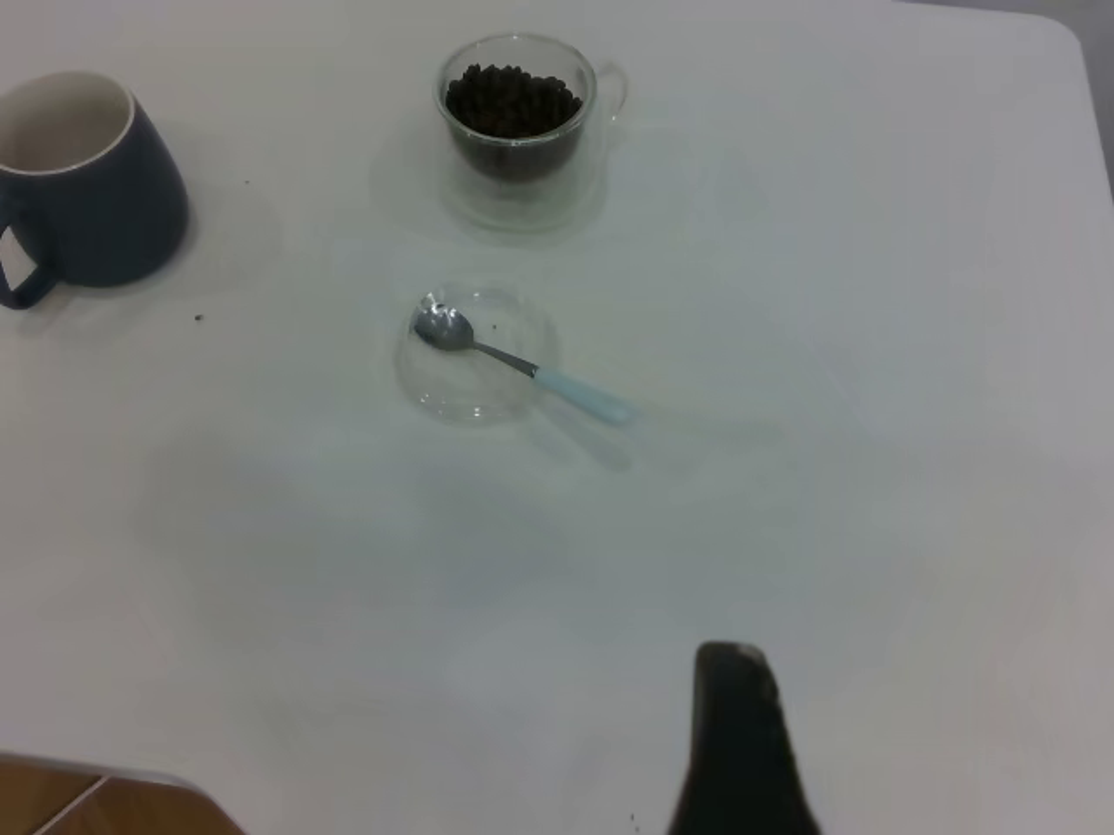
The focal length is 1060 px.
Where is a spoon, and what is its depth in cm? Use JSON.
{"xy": [439, 322], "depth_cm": 57.0}
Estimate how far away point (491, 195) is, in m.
0.61
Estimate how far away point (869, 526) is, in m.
0.51
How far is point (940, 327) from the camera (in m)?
0.58
